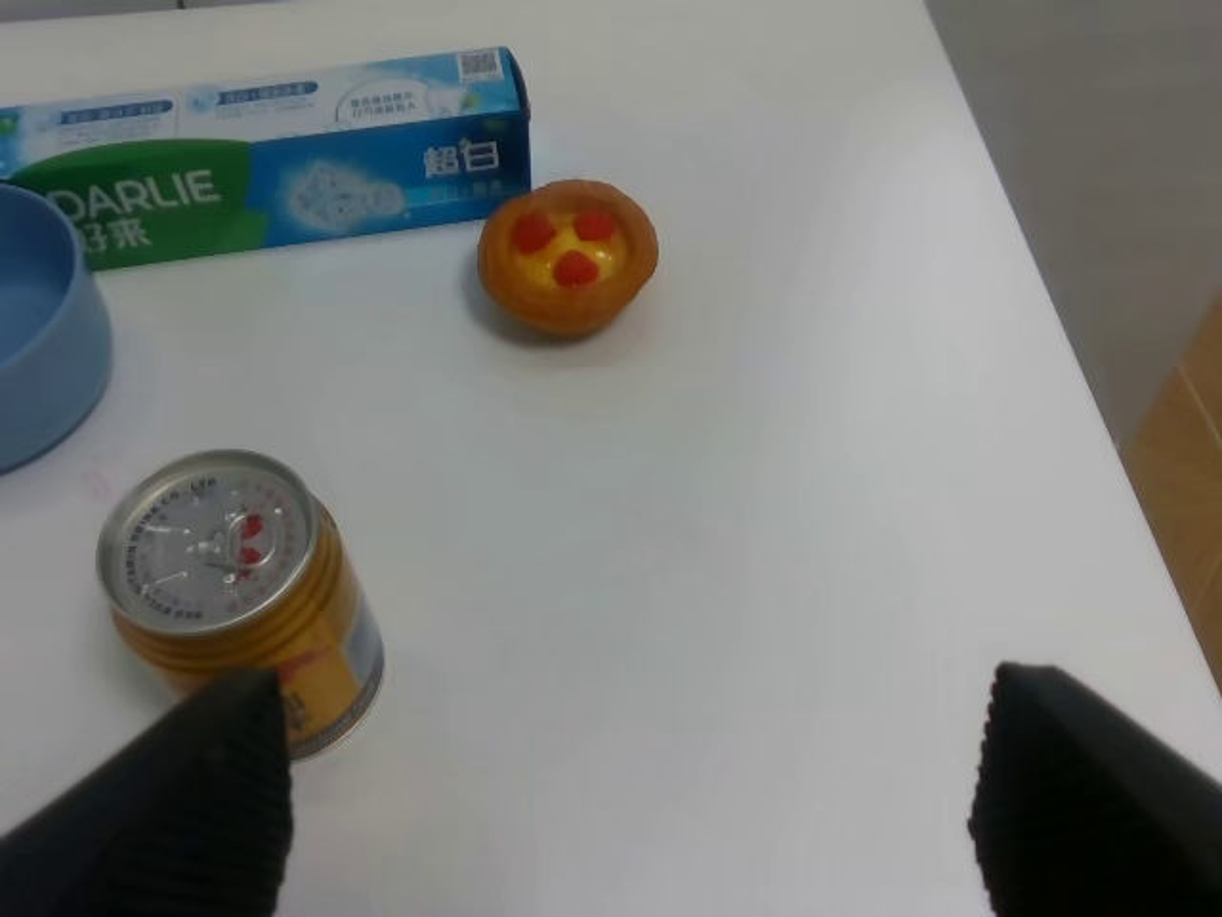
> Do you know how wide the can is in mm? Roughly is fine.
63 mm.
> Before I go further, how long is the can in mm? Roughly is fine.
100 mm.
